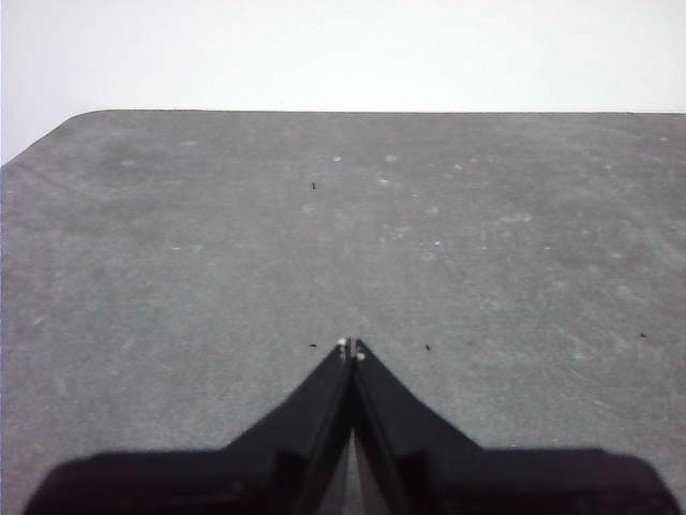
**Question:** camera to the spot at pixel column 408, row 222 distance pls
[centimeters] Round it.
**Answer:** 45cm

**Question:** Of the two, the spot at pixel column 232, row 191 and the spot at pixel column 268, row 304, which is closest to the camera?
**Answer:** the spot at pixel column 268, row 304

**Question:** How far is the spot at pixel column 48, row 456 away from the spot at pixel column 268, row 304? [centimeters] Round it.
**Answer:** 15cm

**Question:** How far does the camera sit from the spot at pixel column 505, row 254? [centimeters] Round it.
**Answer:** 41cm

